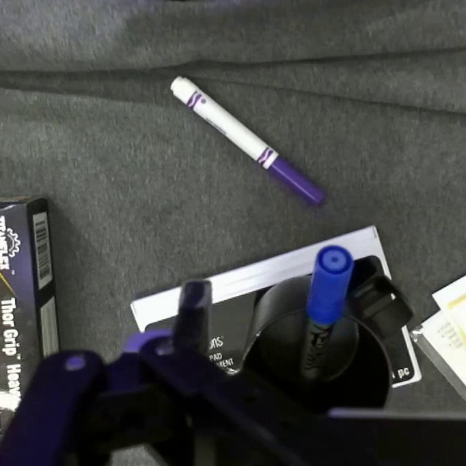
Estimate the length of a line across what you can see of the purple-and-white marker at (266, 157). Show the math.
Real size ~ 13.8 cm
Edge pixels: (173, 80), (320, 202)
Apparent size = sqrt((320 - 173)**2 + (202 - 80)**2) = 191 px
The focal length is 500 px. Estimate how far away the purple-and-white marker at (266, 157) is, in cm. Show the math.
Depth = focal length * real size / apparent size = 500 * 13.8 / 191 = 36.1 cm
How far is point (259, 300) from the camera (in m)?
0.376
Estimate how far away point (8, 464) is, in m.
0.080
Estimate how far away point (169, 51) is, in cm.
34.5
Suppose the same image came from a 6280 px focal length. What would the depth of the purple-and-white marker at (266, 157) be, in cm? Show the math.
Depth = focal length * real size / apparent size = 6280 * 13.8 / 191 = 453.7 cm
